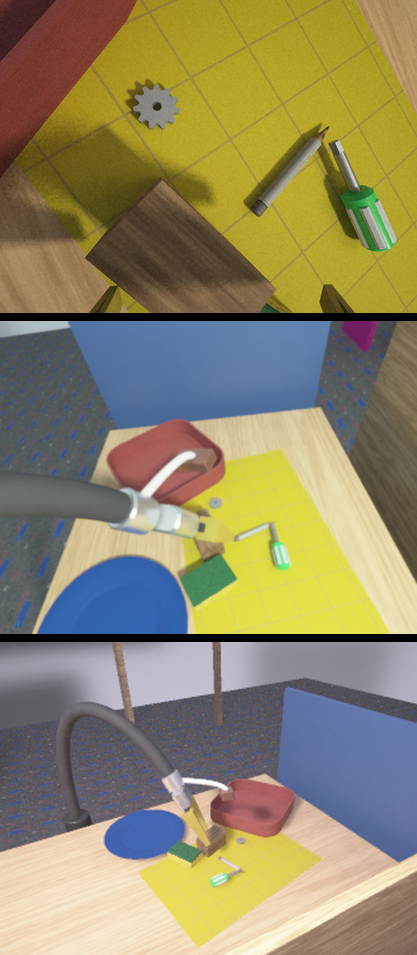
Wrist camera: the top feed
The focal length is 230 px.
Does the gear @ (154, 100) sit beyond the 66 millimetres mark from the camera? yes
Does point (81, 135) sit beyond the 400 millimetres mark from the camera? no
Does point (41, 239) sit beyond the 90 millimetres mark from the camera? yes
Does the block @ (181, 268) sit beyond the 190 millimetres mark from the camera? no
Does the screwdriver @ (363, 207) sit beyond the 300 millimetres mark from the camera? no
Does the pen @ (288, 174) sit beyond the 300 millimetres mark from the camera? no
